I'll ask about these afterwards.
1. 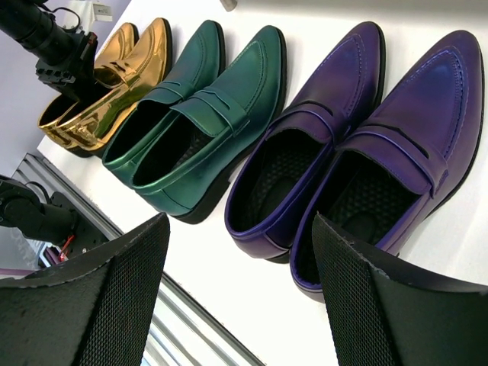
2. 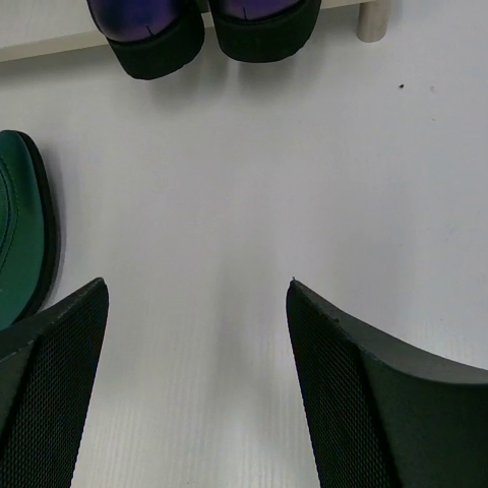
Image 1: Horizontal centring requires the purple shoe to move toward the left.
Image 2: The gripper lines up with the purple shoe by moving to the left.
